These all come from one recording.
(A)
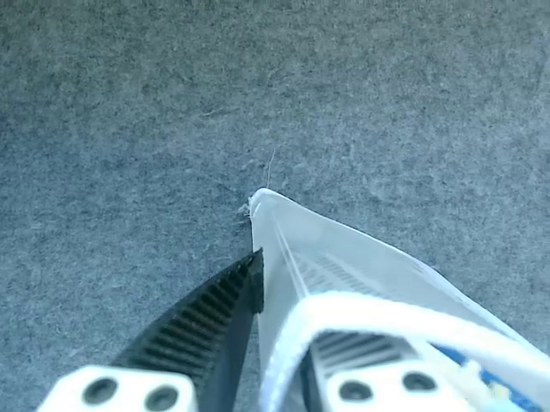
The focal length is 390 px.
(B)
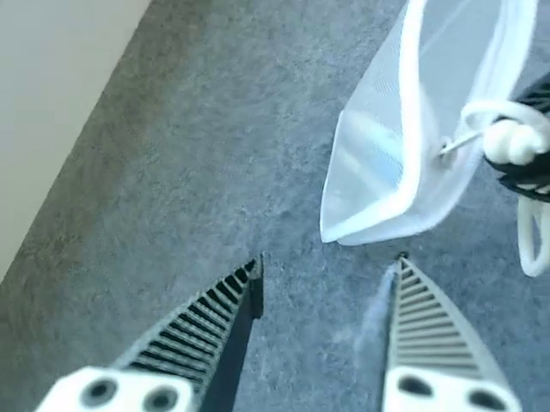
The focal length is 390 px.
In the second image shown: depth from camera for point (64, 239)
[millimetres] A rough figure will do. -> 471
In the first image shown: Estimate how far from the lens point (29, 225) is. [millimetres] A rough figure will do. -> 277
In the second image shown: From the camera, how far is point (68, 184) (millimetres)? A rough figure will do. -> 493
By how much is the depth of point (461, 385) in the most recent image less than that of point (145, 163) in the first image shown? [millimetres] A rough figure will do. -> 202
